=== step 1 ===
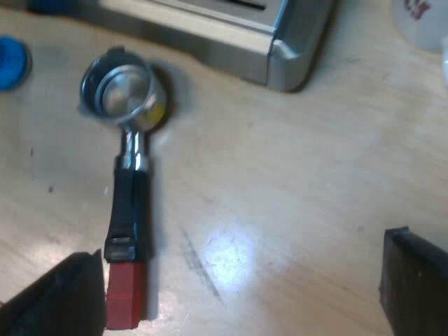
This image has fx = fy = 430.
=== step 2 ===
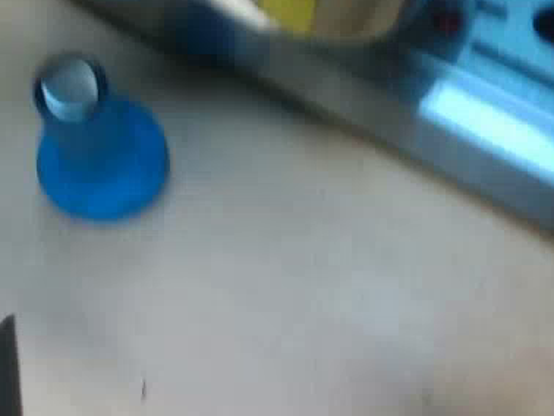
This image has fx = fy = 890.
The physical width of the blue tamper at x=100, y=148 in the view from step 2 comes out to 4.7 cm.
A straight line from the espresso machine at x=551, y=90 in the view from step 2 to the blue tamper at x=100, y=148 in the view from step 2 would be 15.7 cm long.
